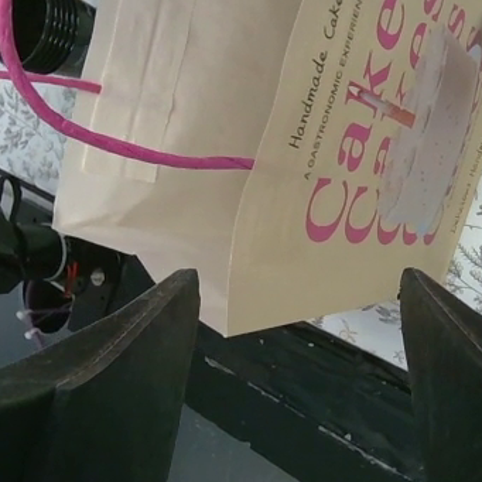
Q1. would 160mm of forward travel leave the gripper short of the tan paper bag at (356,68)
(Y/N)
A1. N

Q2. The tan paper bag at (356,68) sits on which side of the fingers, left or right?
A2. right

